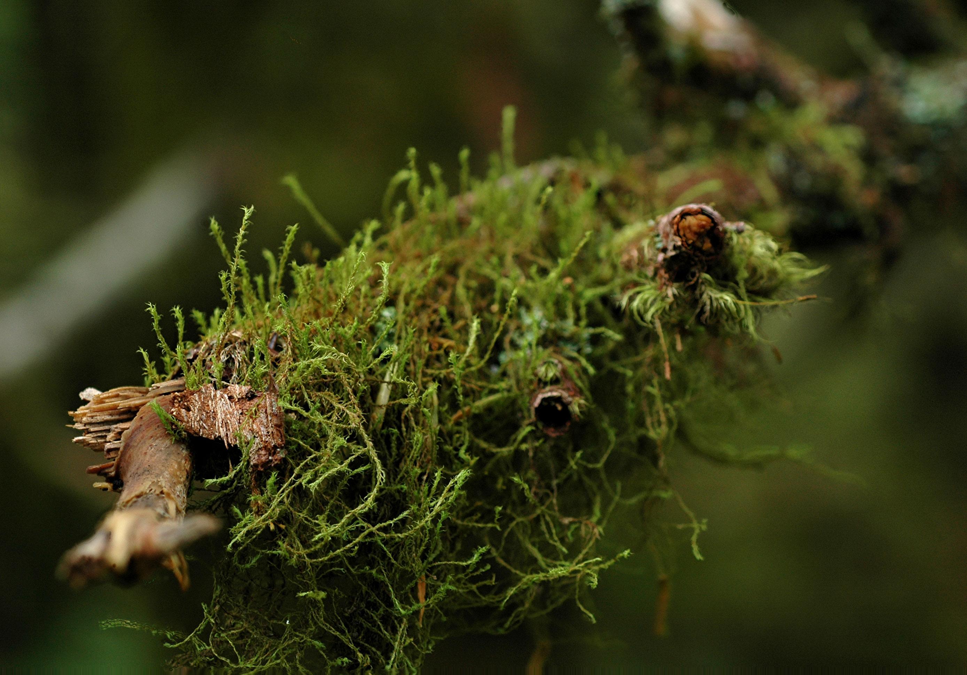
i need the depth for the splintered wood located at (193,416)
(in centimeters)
10.9
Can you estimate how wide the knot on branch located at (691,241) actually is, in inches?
0.4
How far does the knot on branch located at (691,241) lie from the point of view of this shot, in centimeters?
12.6
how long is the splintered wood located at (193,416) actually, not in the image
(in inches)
1.1
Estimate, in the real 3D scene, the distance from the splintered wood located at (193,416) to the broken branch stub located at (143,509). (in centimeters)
1.7
